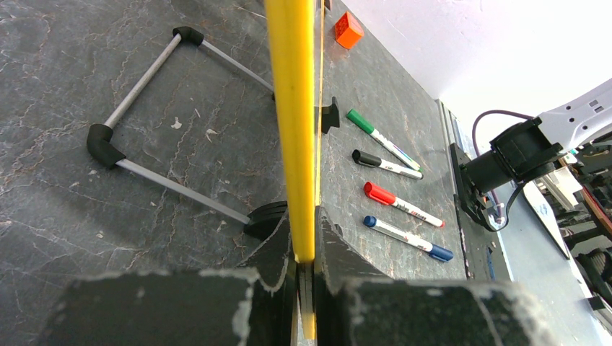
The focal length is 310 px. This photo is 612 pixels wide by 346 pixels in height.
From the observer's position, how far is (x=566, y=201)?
130.6 centimetres

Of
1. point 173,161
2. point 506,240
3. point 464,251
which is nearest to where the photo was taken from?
point 173,161

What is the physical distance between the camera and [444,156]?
578 millimetres

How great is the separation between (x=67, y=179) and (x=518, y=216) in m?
0.81

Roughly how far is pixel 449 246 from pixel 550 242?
575 mm

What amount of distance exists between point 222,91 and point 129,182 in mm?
120

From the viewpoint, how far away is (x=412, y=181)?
1.386 ft

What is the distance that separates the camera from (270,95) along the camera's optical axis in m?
0.30

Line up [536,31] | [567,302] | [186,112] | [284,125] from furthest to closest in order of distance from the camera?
1. [536,31]
2. [567,302]
3. [186,112]
4. [284,125]

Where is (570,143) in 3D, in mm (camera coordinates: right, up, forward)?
(365, 44, 435)

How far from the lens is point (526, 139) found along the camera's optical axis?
478mm

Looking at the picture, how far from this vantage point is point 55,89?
17.1cm

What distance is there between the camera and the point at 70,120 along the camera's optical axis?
16.8 centimetres

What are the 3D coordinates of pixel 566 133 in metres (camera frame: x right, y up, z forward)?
(0.361, 0.058, 0.438)

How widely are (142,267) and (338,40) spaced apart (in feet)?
1.54

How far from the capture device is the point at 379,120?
46.0cm

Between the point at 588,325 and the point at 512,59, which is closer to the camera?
the point at 588,325

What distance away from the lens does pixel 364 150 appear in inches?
14.75

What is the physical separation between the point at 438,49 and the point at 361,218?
1.964 ft

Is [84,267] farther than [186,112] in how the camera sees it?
No

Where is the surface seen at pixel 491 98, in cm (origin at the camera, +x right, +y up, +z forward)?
(44.9, 19.1, 77.5)

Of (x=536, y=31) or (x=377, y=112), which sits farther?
(x=536, y=31)

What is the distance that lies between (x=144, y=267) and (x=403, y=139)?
407 mm
